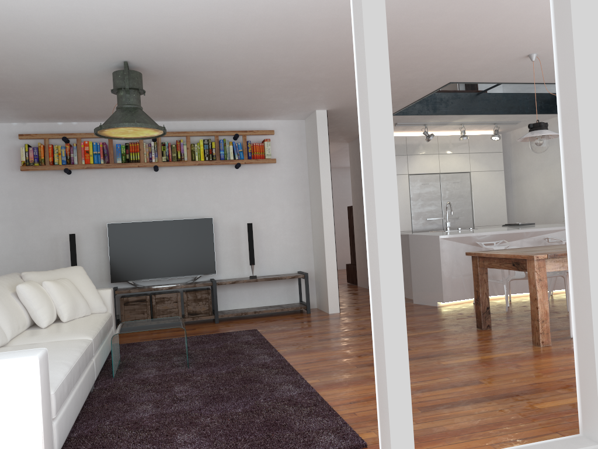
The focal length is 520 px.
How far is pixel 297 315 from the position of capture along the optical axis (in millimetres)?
6390

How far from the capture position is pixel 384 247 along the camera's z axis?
5.84 ft

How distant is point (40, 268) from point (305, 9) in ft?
14.7

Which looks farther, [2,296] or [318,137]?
[318,137]

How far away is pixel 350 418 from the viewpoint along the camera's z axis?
2855 millimetres

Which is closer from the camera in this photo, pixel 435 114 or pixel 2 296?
pixel 2 296

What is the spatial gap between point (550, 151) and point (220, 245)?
5.29 meters

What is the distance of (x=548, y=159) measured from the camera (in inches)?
318

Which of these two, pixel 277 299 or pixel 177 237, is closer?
pixel 177 237

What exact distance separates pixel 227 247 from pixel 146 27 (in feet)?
11.4

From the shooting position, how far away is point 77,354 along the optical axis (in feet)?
10.4

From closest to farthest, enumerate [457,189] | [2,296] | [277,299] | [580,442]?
[580,442] → [2,296] → [277,299] → [457,189]

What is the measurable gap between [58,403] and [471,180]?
748 centimetres

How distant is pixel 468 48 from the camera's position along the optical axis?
14.5 ft

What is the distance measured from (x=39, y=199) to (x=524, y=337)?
5408 millimetres

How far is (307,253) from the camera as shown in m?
6.87

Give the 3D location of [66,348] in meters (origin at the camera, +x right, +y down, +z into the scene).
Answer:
(-1.46, 0.78, 3.25)

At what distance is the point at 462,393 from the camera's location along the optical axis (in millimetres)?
3146

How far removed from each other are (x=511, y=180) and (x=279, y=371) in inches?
263

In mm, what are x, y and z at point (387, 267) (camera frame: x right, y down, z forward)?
(304, 148, 1780)

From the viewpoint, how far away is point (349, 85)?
5333mm

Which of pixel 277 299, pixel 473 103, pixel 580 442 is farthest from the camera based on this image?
pixel 473 103

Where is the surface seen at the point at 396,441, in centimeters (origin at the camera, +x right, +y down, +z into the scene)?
(33, 74, 177)
